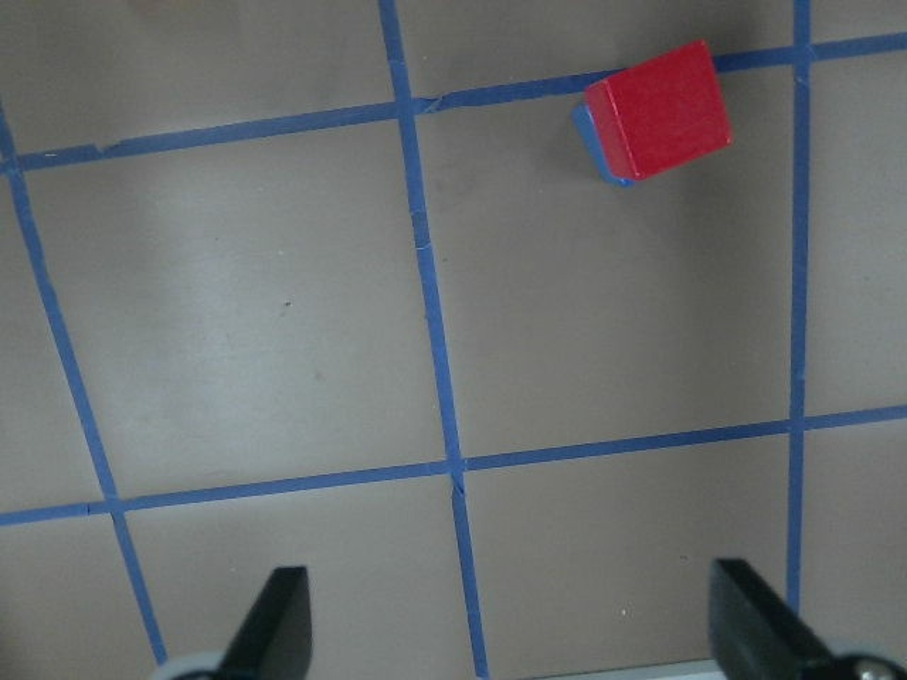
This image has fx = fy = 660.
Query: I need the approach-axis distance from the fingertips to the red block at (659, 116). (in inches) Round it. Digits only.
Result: 7
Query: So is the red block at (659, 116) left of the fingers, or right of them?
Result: right
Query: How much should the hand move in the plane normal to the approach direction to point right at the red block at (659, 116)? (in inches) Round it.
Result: right: 3, up: 6
